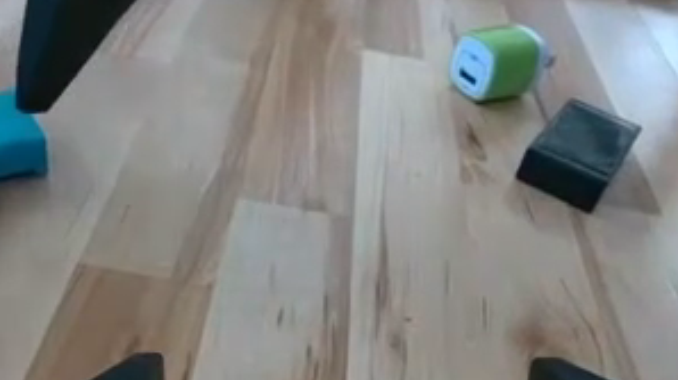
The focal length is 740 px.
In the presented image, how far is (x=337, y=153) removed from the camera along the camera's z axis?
31.1 cm

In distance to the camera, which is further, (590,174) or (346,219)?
(590,174)

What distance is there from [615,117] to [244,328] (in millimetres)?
217

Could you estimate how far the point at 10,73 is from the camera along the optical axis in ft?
1.022

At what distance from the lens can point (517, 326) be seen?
249 mm

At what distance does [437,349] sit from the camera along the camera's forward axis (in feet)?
0.761

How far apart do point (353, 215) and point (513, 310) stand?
6.8 cm

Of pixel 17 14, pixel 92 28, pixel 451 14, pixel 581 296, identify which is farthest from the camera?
pixel 451 14

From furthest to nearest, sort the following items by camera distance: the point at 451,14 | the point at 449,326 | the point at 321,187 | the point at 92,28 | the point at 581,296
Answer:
the point at 451,14 > the point at 321,187 > the point at 581,296 > the point at 449,326 > the point at 92,28

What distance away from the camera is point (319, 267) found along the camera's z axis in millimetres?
252

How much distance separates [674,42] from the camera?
49.0 cm

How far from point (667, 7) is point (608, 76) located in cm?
14.8

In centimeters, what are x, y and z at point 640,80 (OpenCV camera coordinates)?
(16.7, -5.9, 43.2)

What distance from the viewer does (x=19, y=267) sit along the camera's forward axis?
22.2 centimetres

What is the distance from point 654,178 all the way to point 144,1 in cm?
26.6

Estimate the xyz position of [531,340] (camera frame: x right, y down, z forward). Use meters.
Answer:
(0.063, 0.050, 0.245)

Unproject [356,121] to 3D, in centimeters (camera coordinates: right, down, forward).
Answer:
(0.7, -2.9, 33.5)

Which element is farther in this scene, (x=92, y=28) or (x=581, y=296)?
(x=581, y=296)

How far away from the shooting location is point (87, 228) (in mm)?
243

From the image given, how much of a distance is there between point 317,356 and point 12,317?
9.1 cm

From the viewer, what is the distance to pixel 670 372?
246 millimetres

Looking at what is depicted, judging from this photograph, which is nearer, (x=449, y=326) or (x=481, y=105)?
(x=449, y=326)

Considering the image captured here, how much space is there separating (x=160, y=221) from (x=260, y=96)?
102 millimetres
